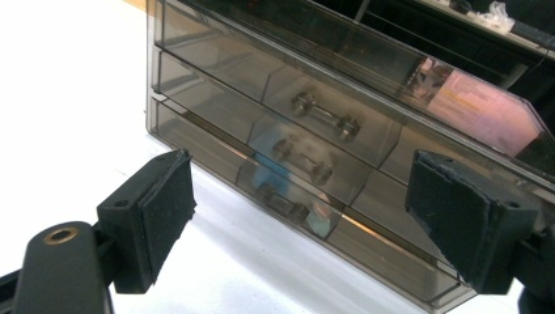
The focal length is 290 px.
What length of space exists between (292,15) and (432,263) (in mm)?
218

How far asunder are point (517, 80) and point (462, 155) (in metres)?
1.514

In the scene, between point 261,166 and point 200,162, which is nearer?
point 261,166

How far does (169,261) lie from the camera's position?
15.1 centimetres

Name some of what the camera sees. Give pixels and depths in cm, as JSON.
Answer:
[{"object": "small metal bar handle", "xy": [325, 115], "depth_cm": 14.1}]

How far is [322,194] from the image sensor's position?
0.166 metres

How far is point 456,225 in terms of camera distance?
0.258 ft

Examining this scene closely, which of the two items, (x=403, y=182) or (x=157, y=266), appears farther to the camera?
(x=403, y=182)

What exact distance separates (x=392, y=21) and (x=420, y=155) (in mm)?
1573

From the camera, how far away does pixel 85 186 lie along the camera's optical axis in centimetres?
16.8

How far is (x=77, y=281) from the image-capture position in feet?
0.163

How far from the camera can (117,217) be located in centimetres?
6.4

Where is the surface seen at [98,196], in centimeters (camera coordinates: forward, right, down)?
(16.6, -10.4, 2.4)

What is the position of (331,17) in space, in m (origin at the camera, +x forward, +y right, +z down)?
(0.240, 0.046, -0.118)

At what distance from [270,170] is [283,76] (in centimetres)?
5.9

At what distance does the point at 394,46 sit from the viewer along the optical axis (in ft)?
0.750

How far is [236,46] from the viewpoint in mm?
149

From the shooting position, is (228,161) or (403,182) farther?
(228,161)
